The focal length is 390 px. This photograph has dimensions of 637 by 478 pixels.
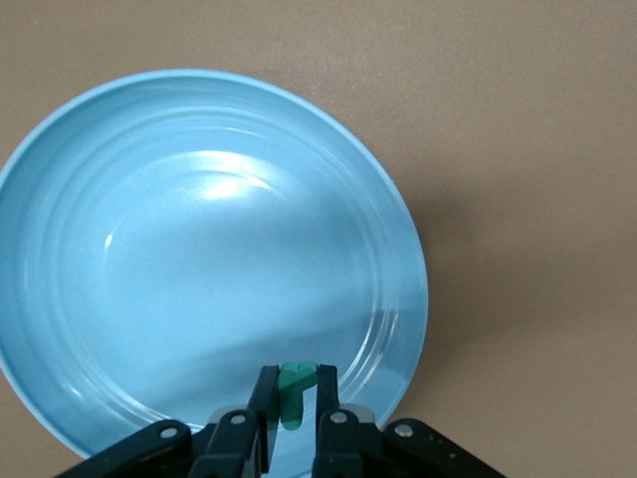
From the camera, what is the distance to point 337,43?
169 millimetres

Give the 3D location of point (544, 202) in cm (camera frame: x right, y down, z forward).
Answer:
(10.6, -1.9, 18.1)

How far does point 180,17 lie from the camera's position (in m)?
0.17

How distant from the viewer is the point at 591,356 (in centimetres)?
19.6

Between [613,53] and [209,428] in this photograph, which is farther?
[613,53]

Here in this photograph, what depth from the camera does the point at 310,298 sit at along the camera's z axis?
0.615 ft

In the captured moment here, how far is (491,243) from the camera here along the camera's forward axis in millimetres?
186

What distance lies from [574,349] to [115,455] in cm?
20.7

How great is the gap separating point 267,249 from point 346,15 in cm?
11.0

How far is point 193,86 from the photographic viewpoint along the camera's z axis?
156mm

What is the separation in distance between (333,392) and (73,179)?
0.479 ft

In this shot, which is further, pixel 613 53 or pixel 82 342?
pixel 82 342

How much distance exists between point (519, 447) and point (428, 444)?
142 mm

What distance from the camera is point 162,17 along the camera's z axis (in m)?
0.17

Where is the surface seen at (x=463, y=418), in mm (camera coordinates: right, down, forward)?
(76, 94, 205)

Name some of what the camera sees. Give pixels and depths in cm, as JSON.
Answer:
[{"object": "small teal letter", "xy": [295, 387], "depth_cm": 15.0}]

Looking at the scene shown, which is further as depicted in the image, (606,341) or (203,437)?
(606,341)

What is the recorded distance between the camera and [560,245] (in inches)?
7.28
